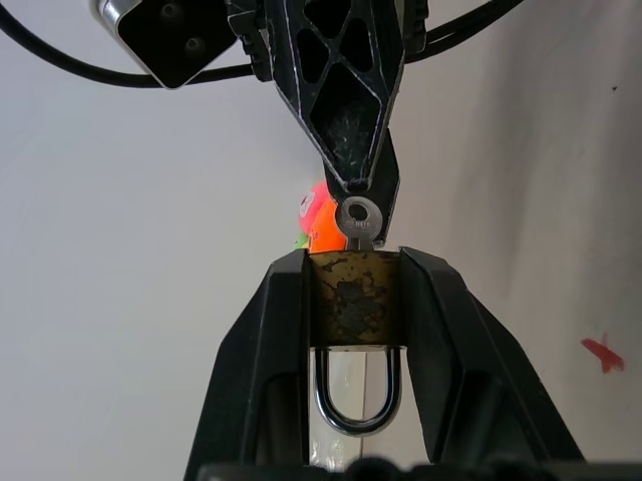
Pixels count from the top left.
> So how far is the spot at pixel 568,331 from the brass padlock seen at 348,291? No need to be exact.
Approximately 10 centimetres.
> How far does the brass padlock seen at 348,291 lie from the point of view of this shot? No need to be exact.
Estimated at 9 centimetres.
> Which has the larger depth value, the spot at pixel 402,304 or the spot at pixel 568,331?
The spot at pixel 568,331 sits farther back.
